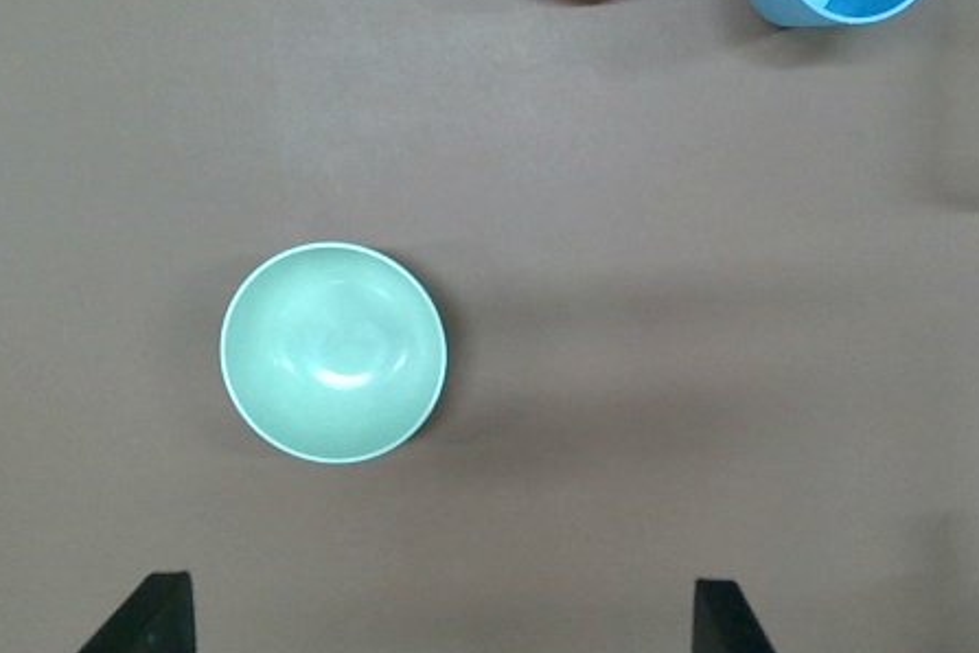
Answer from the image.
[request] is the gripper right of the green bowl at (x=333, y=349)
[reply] Yes
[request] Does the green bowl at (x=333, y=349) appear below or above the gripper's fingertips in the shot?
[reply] Above
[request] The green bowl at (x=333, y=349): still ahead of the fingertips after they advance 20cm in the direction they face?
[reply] Yes
